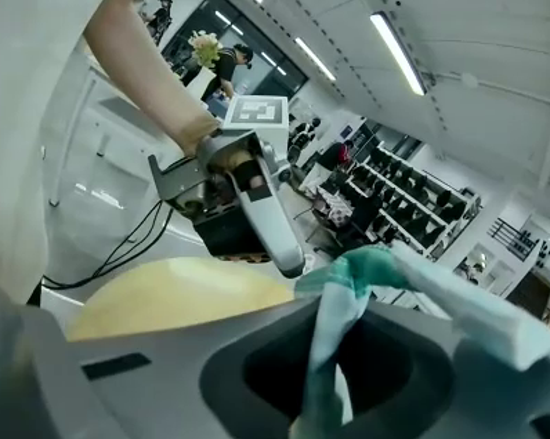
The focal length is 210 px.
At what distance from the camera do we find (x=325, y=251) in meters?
3.029

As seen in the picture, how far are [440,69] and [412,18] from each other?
764 millimetres

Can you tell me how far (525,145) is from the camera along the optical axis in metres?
1.252

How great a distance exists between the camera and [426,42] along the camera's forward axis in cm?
145.3

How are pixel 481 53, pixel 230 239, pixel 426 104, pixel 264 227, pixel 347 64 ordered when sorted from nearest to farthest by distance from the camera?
pixel 264 227, pixel 230 239, pixel 481 53, pixel 426 104, pixel 347 64

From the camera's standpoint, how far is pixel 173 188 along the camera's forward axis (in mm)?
200

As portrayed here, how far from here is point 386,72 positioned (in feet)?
8.828

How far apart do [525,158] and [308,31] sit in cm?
457.4

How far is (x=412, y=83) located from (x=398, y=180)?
147.7 centimetres

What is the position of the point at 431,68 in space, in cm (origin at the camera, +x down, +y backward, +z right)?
(-197.3, -174.6, 192.3)

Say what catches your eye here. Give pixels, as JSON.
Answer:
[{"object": "pouch", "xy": [495, 318]}, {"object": "counter", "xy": [166, 297]}]

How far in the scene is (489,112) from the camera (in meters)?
1.455

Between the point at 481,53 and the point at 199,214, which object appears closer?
the point at 199,214

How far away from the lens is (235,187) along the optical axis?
18.3cm

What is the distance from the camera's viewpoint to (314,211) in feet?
10.480

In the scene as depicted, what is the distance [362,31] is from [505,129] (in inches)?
99.35

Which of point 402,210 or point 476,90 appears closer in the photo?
point 476,90

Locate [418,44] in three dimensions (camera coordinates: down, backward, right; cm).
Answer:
(-215.7, -160.1, 162.1)
